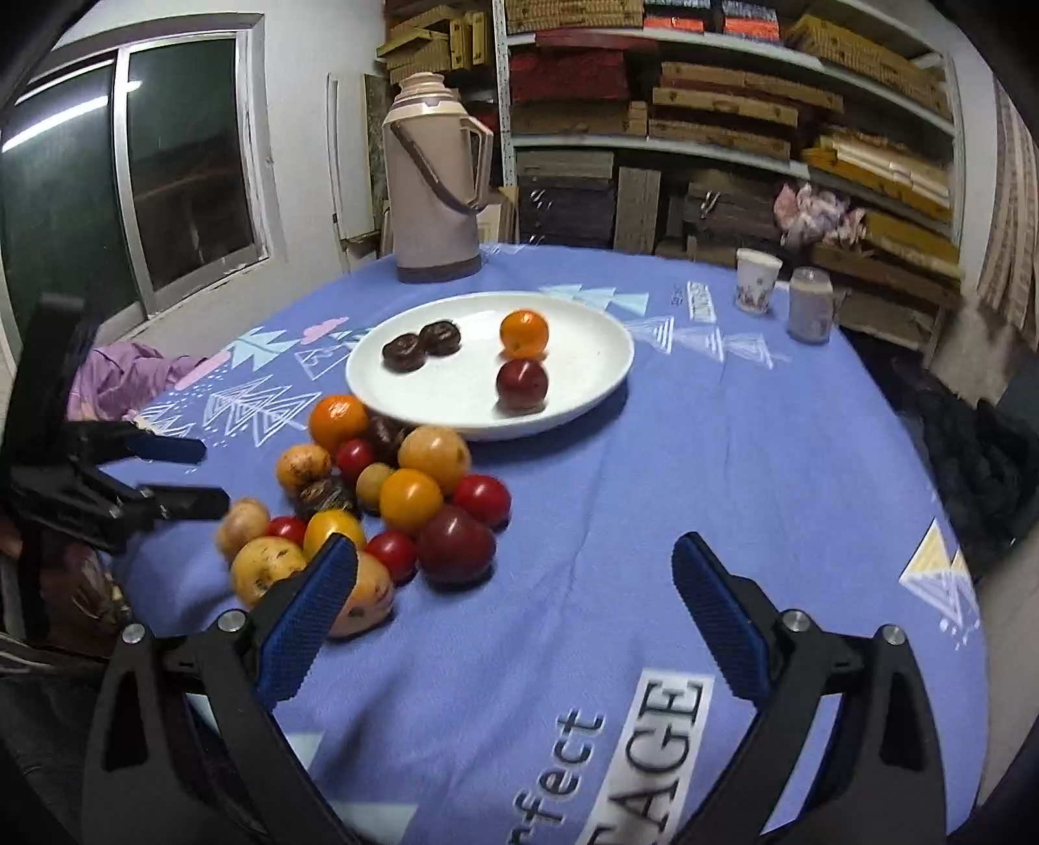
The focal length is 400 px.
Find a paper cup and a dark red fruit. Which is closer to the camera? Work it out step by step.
Paper cup: pixel (755, 268), depth ≈ 46.1 cm
Dark red fruit: pixel (481, 497), depth ≈ 21.7 cm
Compare the depths: 21.7 < 46.1
Closer: dark red fruit
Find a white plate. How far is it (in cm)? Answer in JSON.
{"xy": [589, 353], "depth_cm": 37.9}
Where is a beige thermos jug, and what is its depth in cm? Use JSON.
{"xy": [438, 197], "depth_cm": 55.1}
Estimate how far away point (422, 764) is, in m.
0.118
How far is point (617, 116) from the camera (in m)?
1.080
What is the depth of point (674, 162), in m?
1.162
